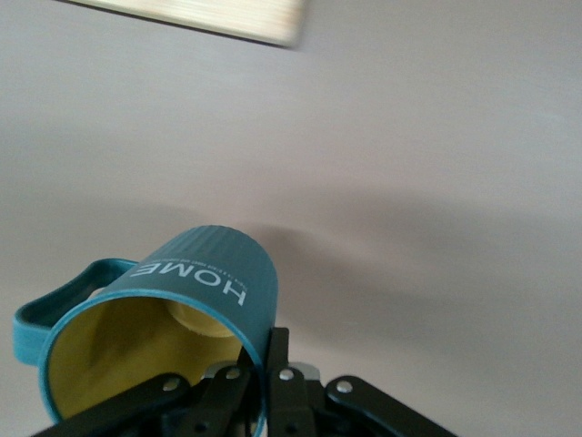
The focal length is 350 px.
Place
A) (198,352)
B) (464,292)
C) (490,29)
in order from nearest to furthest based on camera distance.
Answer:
(198,352) → (490,29) → (464,292)

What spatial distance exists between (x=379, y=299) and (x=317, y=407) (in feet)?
0.622

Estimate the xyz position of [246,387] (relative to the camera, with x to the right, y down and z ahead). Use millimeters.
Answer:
(-15, 54, 113)

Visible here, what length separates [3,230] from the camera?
29.8 centimetres

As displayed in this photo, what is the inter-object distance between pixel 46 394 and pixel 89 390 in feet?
0.063

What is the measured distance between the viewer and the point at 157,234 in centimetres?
28.8

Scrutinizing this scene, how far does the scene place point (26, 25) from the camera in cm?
25.6

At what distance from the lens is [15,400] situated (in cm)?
34.2

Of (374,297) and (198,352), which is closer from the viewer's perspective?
(198,352)

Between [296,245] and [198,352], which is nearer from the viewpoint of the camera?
[198,352]

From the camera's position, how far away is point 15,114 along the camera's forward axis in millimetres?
273

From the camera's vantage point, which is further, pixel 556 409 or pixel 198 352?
pixel 556 409

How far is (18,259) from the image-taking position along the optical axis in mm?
304

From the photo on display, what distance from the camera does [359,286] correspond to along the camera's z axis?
0.934 feet

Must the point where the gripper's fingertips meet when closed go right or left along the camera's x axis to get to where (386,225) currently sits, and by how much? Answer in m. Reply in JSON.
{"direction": "right", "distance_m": 0.083}

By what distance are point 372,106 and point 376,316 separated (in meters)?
0.166

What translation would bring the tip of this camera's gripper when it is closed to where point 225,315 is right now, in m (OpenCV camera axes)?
(-0.011, -0.029, -0.050)

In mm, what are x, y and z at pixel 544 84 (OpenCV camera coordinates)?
(171, -93, 238)

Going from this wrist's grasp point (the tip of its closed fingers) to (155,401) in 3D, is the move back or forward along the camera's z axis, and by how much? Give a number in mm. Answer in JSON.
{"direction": "back", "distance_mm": 62}

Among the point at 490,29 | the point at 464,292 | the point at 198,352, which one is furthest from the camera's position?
the point at 464,292

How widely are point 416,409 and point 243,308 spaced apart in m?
0.261

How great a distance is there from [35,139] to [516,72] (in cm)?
36.1

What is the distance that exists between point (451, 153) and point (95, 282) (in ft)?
0.817

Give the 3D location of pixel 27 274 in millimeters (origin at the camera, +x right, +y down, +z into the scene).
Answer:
(-234, 48, 307)

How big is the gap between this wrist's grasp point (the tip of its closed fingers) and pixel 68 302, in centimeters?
10.3

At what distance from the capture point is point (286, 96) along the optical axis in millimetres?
253

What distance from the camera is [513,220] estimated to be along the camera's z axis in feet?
0.860
